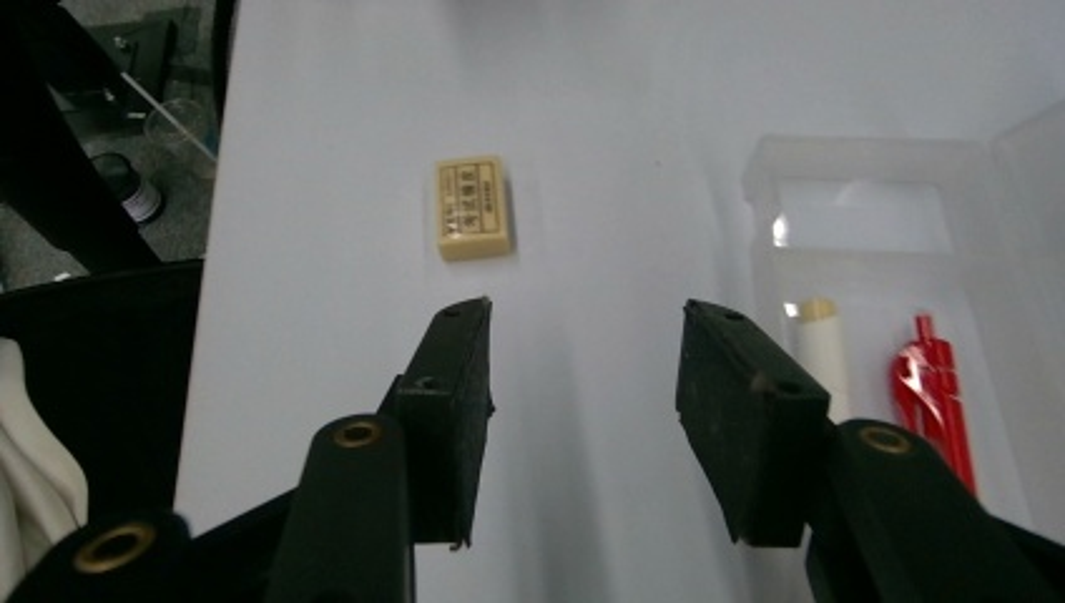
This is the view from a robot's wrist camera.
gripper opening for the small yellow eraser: 0.9 inches
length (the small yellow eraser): 1.3 inches
